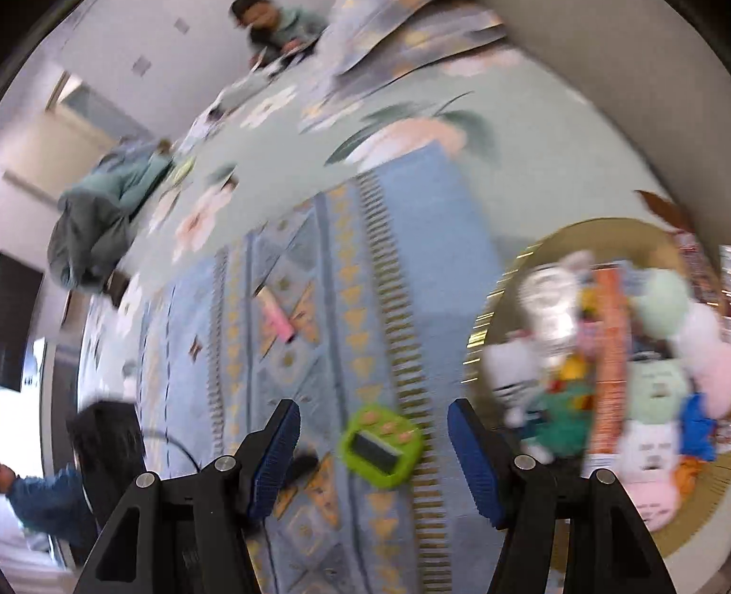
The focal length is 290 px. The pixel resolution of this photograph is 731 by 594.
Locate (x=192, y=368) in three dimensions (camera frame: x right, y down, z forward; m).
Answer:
(-0.236, 0.091, 0.339)

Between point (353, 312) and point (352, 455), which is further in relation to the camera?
point (353, 312)

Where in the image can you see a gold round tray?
(491,297)

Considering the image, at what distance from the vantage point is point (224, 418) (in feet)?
0.961

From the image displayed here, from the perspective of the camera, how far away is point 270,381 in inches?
11.35

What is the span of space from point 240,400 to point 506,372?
0.891 ft

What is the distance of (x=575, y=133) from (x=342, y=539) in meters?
0.539

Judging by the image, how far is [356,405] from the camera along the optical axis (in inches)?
9.78

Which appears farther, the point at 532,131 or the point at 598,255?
the point at 532,131

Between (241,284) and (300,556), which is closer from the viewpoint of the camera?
(300,556)

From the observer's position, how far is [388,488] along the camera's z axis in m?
0.210

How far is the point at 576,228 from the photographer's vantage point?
17.9 centimetres

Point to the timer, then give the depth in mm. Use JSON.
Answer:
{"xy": [379, 443], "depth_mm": 215}

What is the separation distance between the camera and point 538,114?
29.6cm

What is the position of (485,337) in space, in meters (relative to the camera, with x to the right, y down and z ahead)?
(0.076, 0.025, 0.174)

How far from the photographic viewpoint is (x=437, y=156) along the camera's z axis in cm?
31.8

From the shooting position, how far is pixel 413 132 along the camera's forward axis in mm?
349

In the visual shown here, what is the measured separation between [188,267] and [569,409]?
0.515 meters

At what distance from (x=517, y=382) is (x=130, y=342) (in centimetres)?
61.6
